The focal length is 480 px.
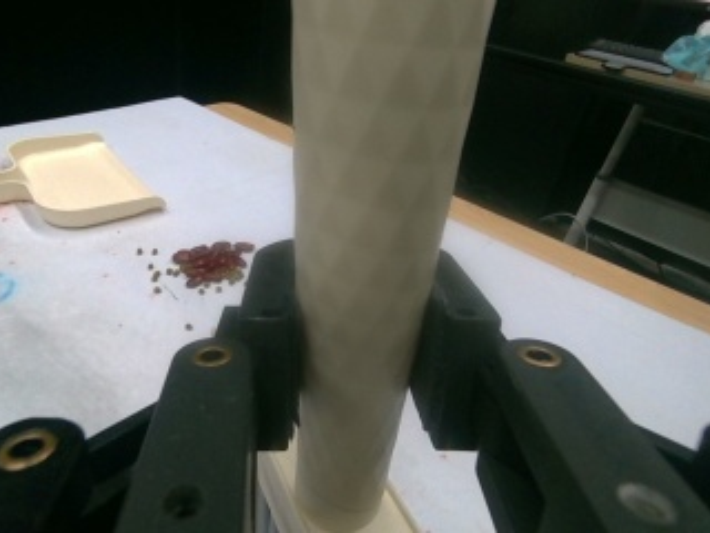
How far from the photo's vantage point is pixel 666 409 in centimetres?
33.7

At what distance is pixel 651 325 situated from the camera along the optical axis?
41.6 centimetres

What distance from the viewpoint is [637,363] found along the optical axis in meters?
0.37

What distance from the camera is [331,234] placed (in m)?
0.07

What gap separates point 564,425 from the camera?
61 mm

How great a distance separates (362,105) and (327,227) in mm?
19

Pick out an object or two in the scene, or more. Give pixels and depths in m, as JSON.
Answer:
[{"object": "cream dustpan", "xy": [67, 172], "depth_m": 0.467}]

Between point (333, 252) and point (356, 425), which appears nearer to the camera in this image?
point (333, 252)

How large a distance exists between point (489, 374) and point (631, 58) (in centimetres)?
140.6

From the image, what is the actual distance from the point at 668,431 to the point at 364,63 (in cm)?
35.3

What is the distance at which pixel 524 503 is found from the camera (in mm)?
70

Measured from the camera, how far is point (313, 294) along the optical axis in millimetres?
80

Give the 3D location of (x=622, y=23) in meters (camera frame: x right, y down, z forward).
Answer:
(0.831, -0.761, 1.584)

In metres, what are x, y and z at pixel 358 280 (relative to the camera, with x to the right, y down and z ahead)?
(0.000, 0.002, 0.075)

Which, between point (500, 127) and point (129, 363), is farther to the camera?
point (500, 127)

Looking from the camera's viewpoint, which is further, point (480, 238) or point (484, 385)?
point (480, 238)

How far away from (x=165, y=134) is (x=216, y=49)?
1.10 m

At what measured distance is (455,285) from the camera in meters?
0.09
